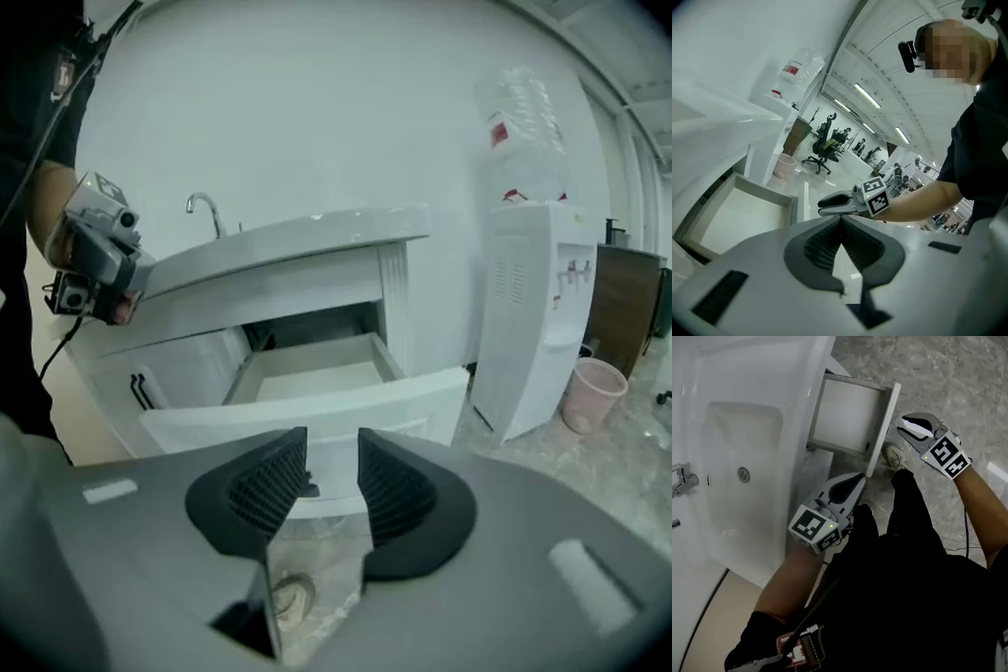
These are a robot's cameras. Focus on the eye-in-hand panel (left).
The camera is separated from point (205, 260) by 0.248 m.
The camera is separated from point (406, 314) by 0.352 m.
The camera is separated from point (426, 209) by 0.242 m.
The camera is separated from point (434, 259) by 0.747 m.
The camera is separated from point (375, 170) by 0.608 m.
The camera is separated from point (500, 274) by 0.587 m.
